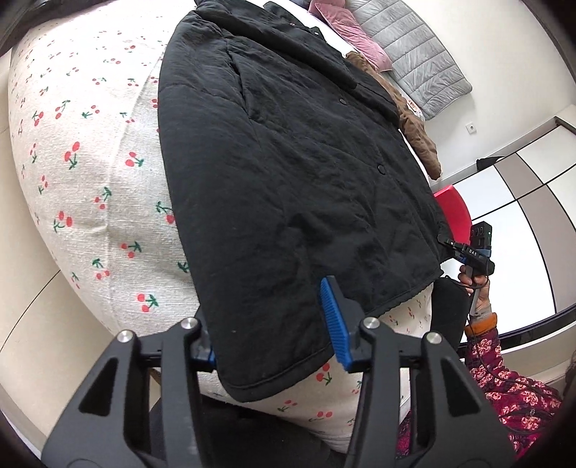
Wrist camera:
Find how much deeper the point at (413, 102) is than the point at (249, 188) in this image. Say it as you would aloud. -> one hundred twenty centimetres
Depth estimate for the point at (218, 48), please. Say it as you would aloud. -> seventeen centimetres
I want to know how far the point at (383, 63) is from the camera. Say it as you would aloud. -> one hundred six centimetres
Tell me how far into the scene the point at (172, 127) sits, measured from the camera. Say it as you would aloud. -> ten centimetres
What is the distance between the point at (174, 112) and the point at (178, 306), measured point to point? Say it as you would aloud. -> ten centimetres
distance from the point at (383, 63) to the point at (218, 48)? Say it as you would aloud. -> one hundred forty-nine centimetres
